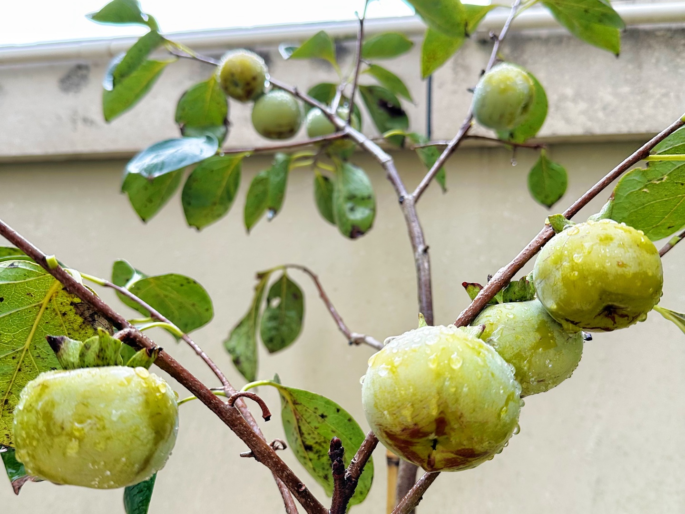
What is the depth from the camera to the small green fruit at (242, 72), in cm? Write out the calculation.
Edges: (242, 49), (242, 102)
True span parallel to the image plane ≈ 7.7 cm
Span in the image = 102 - 49 = 53 px
Focal length ≈ 500 px
Depth = focal length * true span / span in the image = 500 * 7.7 / 53 = 72.6 cm
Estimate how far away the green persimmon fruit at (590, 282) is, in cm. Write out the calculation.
Edges: (533, 275), (663, 275)
True span parallel to the image plane ≈ 7.3 cm
Span in the image = 663 - 533 = 130 px
Depth = focal length * true span / span in the image = 500 * 7.3 / 130 = 28.1 cm
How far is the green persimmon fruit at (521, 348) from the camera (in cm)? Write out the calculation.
Edges: (488, 305), (548, 390)
True span parallel to the image plane ≈ 6.5 cm
Span in the image = sqrt((548 - 488)^2 + (390 - 305)^2) = 104 px
Depth = focal length * true span / span in the image = 500 * 6.5 / 104 = 31.2 cm
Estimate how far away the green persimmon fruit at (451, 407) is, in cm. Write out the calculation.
Edges: (362, 400), (521, 400)
True span parallel to the image plane ≈ 8.2 cm
Span in the image = 521 - 362 = 159 px
Depth = focal length * true span / span in the image = 500 * 8.2 / 159 = 25.8 cm
